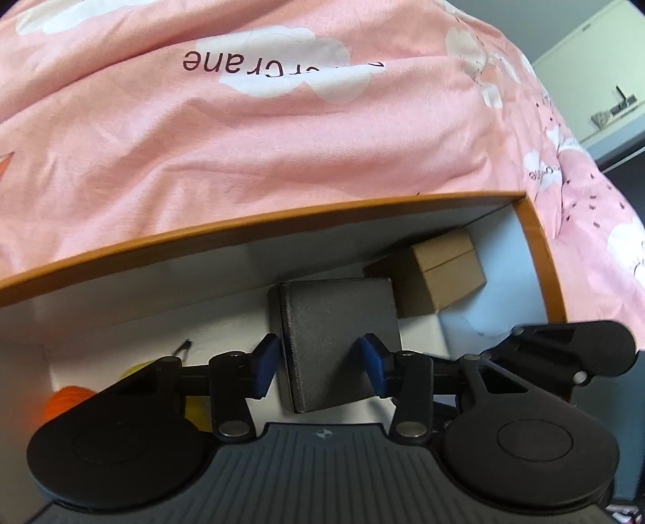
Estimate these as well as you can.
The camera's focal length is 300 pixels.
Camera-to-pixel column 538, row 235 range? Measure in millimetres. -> 152 mm
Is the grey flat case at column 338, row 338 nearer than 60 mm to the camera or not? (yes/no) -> No
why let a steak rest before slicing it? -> Resting helps the meat hold on to more of its juices when you cut it.
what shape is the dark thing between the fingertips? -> It's a roughly square, flat-faced block with slightly rounded corners.
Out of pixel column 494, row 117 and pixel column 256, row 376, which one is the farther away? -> Pixel column 494, row 117
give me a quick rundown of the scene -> A black two-finger gripper is reaching into a white box with an orange-brown rim. Inside are a dark grey case, a small brown box, and some orange and yellow items partly hidden behind the left finger. Pink fabric with white cloud shapes and printed lettering lies beyond the box.
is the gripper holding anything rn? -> It doesn't look like it has a grip on anything yet; the fingers are open with the dark grey case between or just beyond the tips.
